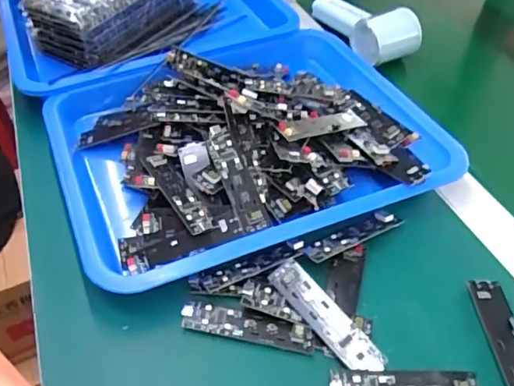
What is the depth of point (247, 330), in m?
0.350
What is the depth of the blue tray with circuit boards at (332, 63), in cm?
46.6
